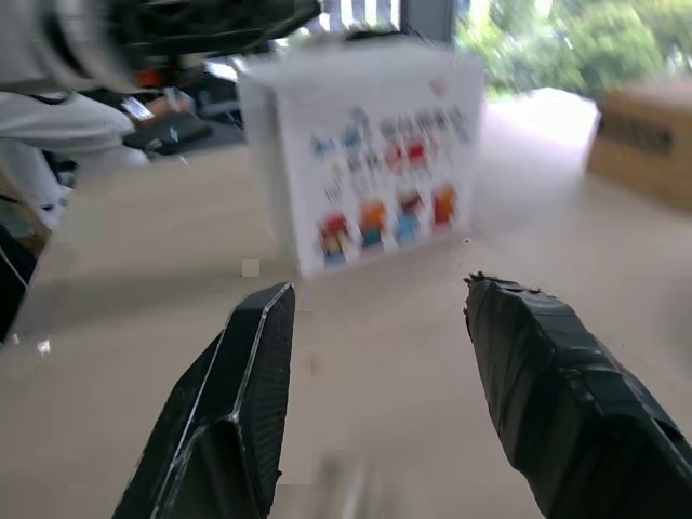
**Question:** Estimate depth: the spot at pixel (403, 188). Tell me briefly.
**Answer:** Close to 369 mm.

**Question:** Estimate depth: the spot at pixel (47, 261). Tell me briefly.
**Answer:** Close to 427 mm.

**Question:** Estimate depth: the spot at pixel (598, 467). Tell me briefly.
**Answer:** Close to 61 mm.

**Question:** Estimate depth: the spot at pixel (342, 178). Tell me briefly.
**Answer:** Close to 343 mm.

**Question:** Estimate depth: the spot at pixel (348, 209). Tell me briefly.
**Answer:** Close to 358 mm.

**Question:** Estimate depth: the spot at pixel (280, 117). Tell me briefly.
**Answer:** Close to 295 mm.

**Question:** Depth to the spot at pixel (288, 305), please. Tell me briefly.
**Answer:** 94 mm, roughly.

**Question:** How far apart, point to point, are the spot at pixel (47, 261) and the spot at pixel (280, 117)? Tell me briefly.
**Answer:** ~302 mm

